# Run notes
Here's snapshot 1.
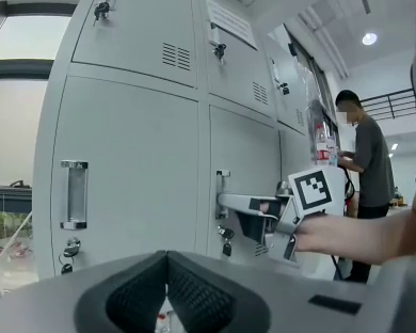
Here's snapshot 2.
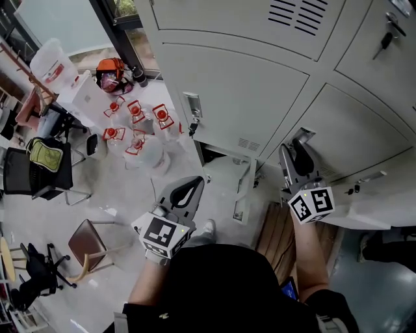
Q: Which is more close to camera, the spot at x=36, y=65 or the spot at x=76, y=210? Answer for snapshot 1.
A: the spot at x=76, y=210
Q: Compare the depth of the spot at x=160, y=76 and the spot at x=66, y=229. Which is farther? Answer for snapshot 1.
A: the spot at x=160, y=76
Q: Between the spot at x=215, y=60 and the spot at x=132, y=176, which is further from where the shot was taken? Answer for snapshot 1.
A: the spot at x=215, y=60
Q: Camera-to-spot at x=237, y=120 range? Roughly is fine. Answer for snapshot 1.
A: 412 mm
